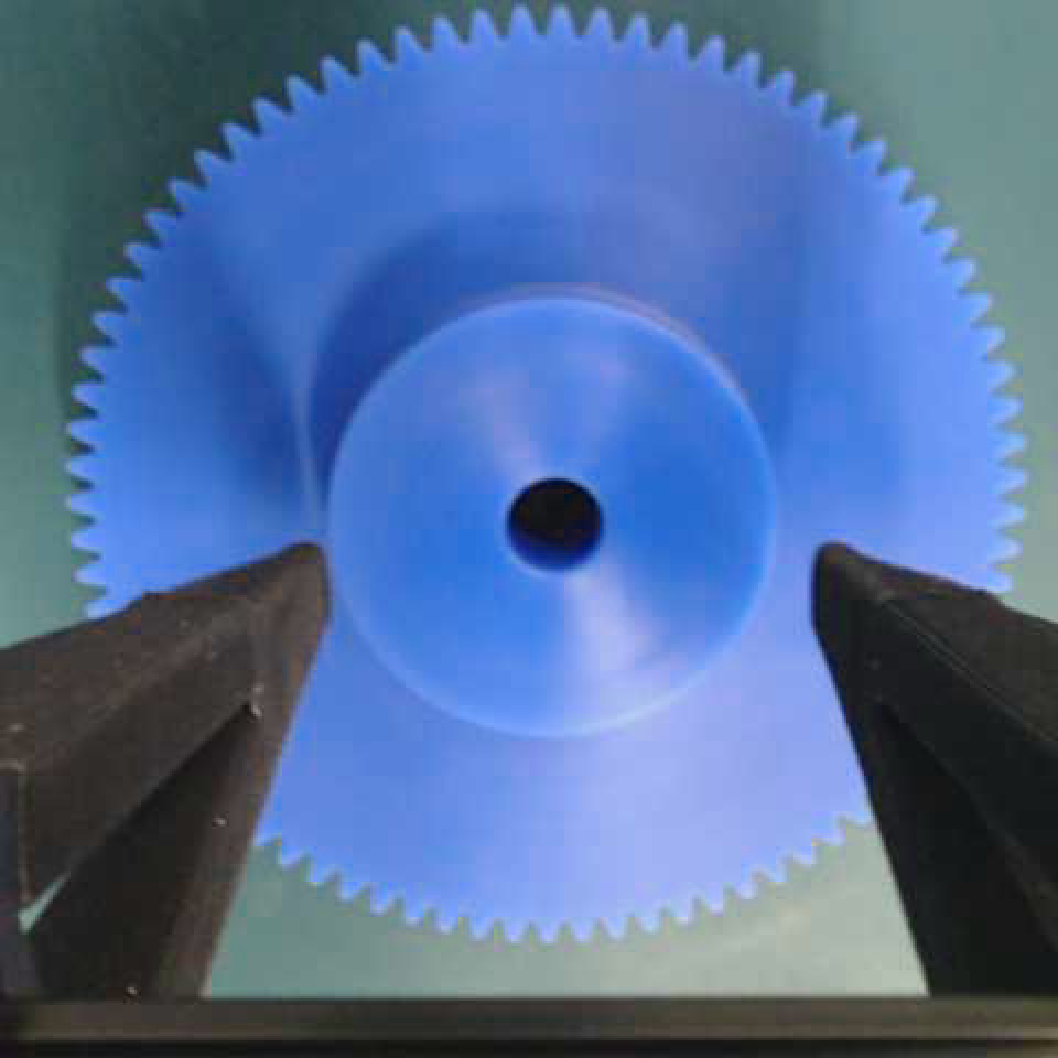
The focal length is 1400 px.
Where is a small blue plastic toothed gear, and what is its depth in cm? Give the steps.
Position in the image: (549, 320)
Opposite edges: (289, 108), (834, 840)
Span in the image = sqrt((834 - 289)**2 + (840 - 108)**2) = 913 px
Physical span ~ 11.6 cm
Distance = focal length * physical span / span in the image = 1400 * 11.6 / 913 = 17.8 cm
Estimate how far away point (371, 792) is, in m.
0.180
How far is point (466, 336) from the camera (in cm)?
16.2
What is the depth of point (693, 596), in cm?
16.9
